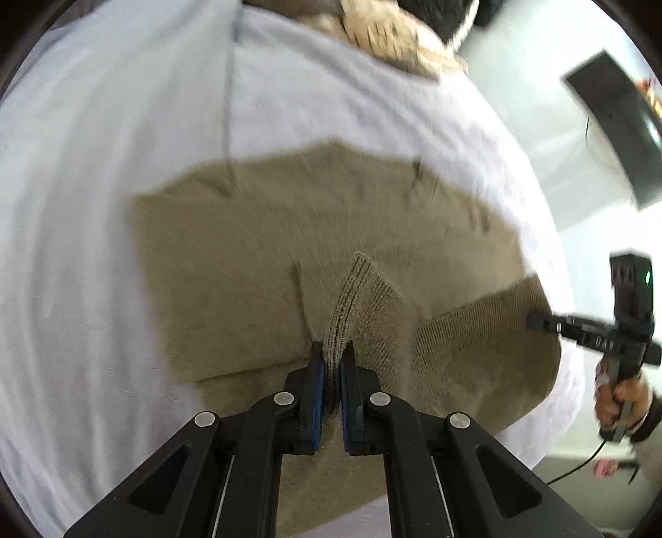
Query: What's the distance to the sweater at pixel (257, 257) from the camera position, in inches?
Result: 8.2 in
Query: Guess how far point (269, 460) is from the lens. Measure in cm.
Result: 5.4 cm
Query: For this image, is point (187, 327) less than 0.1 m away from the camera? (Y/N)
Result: N
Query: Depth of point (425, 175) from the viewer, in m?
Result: 0.337 m
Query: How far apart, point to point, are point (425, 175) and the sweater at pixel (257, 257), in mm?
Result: 276 mm
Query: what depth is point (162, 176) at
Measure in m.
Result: 0.202 m
